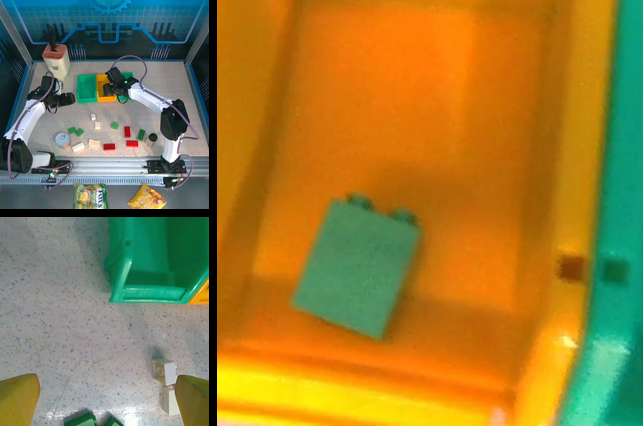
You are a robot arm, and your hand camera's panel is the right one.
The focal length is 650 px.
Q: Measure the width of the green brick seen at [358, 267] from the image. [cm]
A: Just about 3.2 centimetres.
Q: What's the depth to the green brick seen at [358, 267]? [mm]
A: Close to 210 millimetres.
